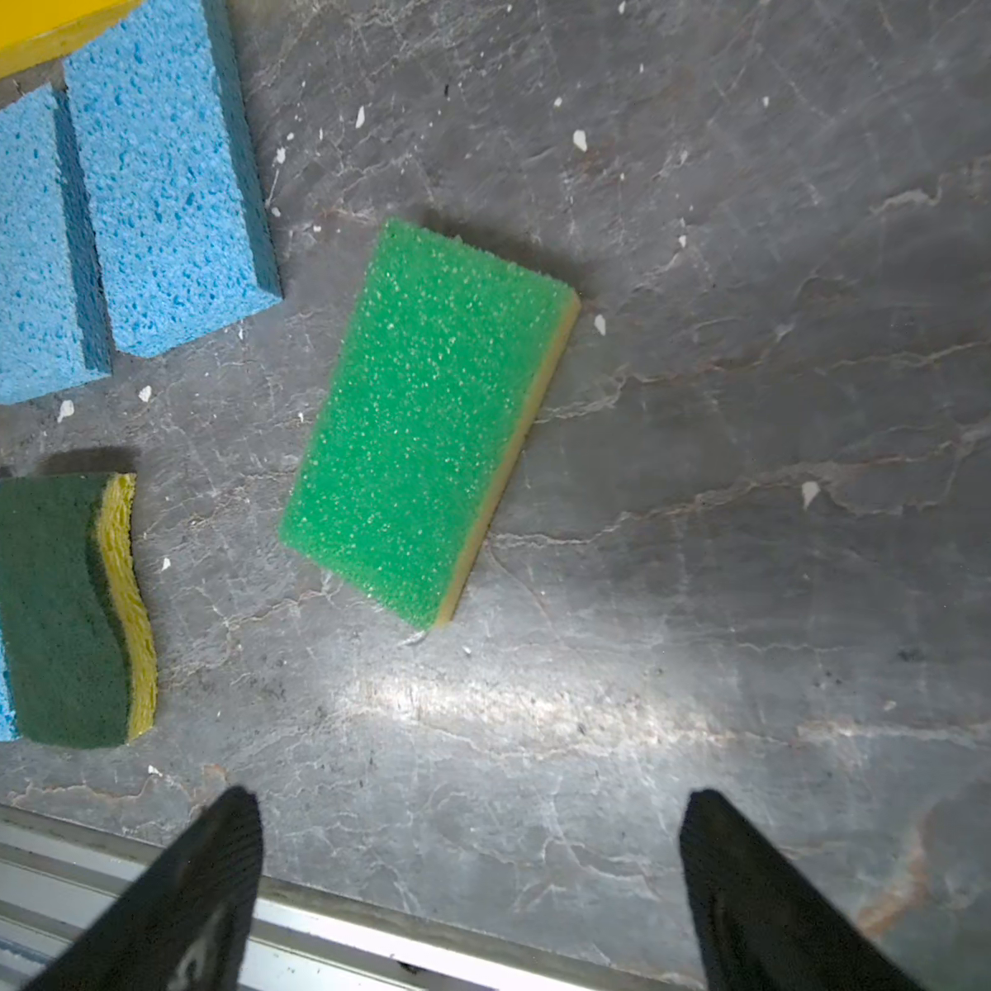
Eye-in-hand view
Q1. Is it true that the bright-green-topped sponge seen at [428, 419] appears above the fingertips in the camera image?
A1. yes

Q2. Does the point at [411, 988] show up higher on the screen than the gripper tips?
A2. no

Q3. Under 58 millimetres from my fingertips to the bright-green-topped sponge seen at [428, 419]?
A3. no

